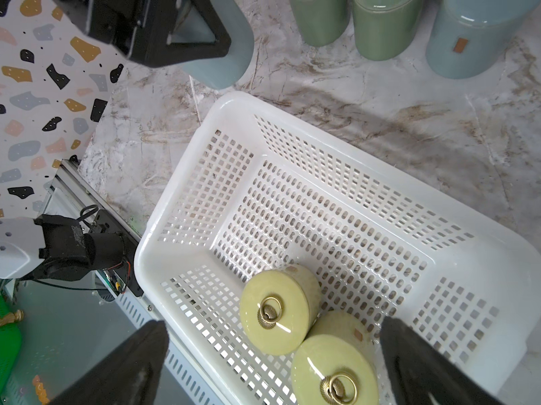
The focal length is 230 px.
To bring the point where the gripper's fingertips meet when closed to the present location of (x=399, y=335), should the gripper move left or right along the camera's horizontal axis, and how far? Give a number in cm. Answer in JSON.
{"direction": "right", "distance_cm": 4.6}

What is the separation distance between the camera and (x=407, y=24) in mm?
266

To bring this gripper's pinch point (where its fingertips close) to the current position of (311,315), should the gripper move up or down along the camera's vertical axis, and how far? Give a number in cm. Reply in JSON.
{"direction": "down", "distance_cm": 5.8}

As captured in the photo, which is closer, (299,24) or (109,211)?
(299,24)

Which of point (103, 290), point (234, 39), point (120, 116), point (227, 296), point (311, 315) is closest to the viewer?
point (234, 39)

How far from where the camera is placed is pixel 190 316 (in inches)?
11.04

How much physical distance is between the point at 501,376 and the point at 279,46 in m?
0.45

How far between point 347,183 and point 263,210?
139 millimetres

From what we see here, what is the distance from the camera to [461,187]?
26.5 cm

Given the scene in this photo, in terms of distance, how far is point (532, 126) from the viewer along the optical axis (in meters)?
0.25

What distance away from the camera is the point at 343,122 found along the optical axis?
12.88 inches

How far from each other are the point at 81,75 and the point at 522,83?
0.80 metres

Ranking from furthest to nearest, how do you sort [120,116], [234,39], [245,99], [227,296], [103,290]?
1. [120,116]
2. [103,290]
3. [227,296]
4. [245,99]
5. [234,39]

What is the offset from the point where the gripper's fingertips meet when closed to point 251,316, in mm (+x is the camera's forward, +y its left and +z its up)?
(146, 23, -62)

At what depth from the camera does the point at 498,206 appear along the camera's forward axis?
250 millimetres

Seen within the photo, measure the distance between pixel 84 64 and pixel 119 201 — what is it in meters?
0.32

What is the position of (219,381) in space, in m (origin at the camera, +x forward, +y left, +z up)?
(0.241, 0.053, -0.175)

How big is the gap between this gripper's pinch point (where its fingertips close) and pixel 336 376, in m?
0.15

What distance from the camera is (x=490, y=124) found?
261 millimetres

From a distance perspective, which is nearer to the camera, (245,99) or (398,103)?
(245,99)

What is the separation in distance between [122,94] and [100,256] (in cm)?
34.7

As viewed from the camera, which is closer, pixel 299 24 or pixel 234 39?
pixel 234 39

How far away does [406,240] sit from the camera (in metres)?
0.27

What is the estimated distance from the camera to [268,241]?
34.9cm

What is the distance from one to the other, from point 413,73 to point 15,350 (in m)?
0.96

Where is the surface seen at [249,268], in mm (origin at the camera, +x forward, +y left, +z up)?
(352, 33, -95)

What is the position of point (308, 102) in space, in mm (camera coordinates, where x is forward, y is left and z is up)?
(351, -59, 144)
